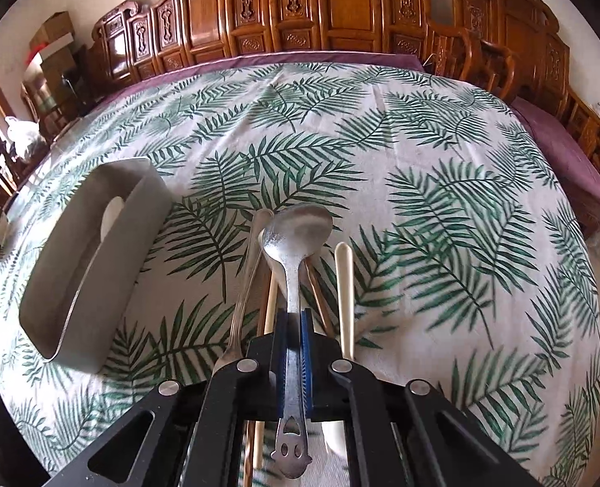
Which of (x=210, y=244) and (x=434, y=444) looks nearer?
(x=434, y=444)

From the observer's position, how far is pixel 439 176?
224 millimetres

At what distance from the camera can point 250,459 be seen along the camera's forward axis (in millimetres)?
108

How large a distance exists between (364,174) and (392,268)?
4.01 inches

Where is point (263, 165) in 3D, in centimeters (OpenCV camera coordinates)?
(-3.7, -8.1, 24.9)

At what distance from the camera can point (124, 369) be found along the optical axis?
145mm

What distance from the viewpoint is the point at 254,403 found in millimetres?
64

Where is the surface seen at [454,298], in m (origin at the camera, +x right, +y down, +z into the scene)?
(0.115, 0.039, 0.158)

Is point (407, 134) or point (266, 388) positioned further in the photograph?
point (407, 134)

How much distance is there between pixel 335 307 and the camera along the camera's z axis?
16.5 centimetres

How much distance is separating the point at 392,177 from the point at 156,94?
598 millimetres

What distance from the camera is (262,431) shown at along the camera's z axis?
0.397 feet

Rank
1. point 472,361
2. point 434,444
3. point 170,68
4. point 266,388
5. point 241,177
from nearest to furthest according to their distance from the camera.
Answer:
point 434,444
point 266,388
point 472,361
point 241,177
point 170,68

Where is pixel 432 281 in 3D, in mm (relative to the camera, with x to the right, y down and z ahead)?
(99, 27, 167)

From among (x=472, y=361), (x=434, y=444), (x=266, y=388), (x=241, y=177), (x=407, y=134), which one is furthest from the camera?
(x=407, y=134)

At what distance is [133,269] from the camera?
186 mm

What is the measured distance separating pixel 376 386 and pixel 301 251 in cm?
8.6

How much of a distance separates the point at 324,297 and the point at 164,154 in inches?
11.30

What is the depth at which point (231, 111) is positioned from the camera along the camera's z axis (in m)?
0.332

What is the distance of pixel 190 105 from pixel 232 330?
410mm

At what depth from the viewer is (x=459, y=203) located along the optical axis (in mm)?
203

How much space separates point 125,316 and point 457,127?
450 mm

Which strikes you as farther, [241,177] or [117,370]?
[241,177]
